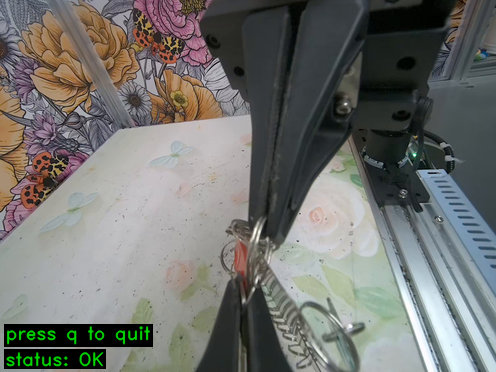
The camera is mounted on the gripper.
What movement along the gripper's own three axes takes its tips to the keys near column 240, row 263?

left 0.000m / up 0.016m / forward 0.001m

